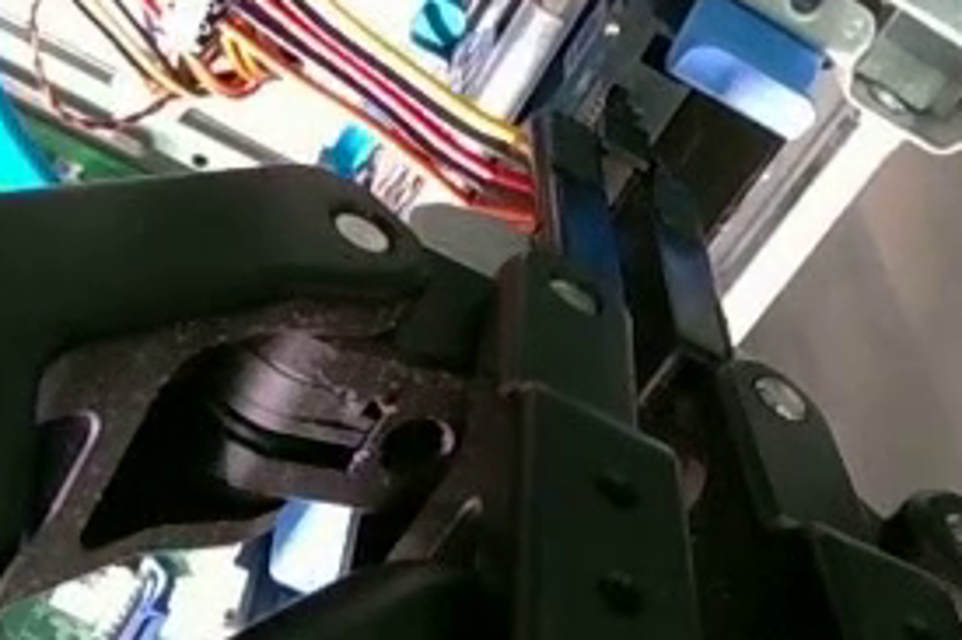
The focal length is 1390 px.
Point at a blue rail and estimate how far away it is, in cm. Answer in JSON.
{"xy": [736, 57], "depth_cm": 14.7}
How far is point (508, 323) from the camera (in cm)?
11.2
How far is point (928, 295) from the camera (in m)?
0.25
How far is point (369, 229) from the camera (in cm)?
11.4
